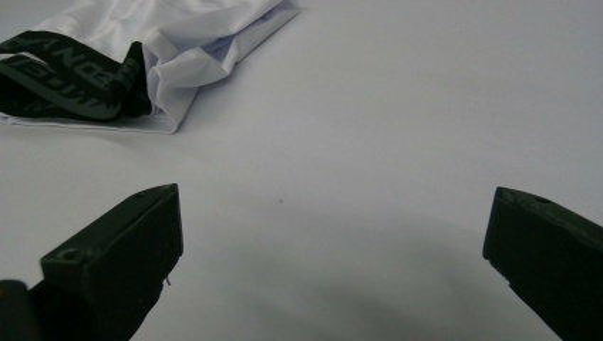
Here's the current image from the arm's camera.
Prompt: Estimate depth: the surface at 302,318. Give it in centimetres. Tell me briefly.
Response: Approximately 12.1 centimetres.

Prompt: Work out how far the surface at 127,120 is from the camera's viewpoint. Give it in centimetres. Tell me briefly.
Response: Roughly 21.3 centimetres.

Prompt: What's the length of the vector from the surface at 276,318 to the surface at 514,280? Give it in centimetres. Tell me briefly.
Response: Somewhere around 8.4 centimetres.

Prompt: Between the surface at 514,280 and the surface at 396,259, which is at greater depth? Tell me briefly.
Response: The surface at 396,259, I'd say.

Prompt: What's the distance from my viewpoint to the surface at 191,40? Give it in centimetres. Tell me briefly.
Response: Close to 21.0 centimetres.

